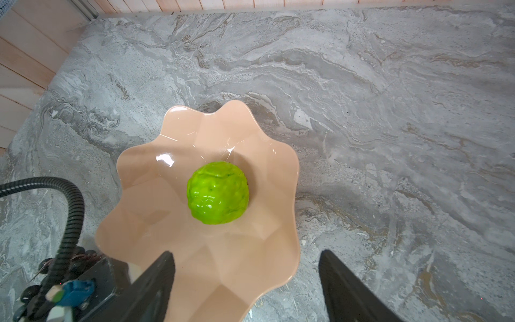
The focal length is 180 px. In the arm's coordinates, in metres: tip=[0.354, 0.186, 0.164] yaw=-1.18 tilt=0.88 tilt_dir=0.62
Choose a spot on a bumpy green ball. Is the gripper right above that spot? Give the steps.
Bumpy green ball: at (217, 192)
Where the gripper would land: (270, 247)
Gap right in the picture ≈ -0.048 m
Gap up in the picture ≈ 0.050 m
Picture right, in the arm's axes = (cos(yaw), sin(yaw)) = (cos(-1.18), sin(-1.18)) = (0.381, -0.925)
Picture up, in the arm's axes = (-sin(yaw), cos(yaw)) = (0.925, 0.381)
Move = gap right × picture right + gap up × picture up = -0.048 × (0.381, -0.925) + 0.050 × (0.925, 0.381) = (0.028, 0.063) m
Goal = tip + move = (0.354, 0.186) + (0.028, 0.063) = (0.382, 0.249) m
Distance to move = √(0.028² + 0.063²) = 0.069 m
Lined up (within 0.02 m)? 0.069 ≥ 0.02, so no
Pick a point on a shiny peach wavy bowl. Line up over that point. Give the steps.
Shiny peach wavy bowl: at (238, 258)
Where the gripper would land: (270, 247)
Gap right in the picture ≈ -0.041 m
Gap up in the picture ≈ -0.012 m
Picture right, in the arm's axes = (cos(yaw), sin(yaw)) = (cos(-1.18), sin(-1.18)) = (0.381, -0.925)
Picture up, in the arm's axes = (-sin(yaw), cos(yaw)) = (0.925, 0.381)
Move = gap right × picture right + gap up × picture up = -0.041 × (0.381, -0.925) + (-0.012) × (0.925, 0.381) = (-0.027, 0.033) m
Goal = tip + move = (0.354, 0.186) + (-0.027, 0.033) = (0.327, 0.219) m
Distance to move = √((-0.027)² + 0.033²) = 0.043 m
Lined up already (within 0.02 m)? 0.043 ≥ 0.02, so no
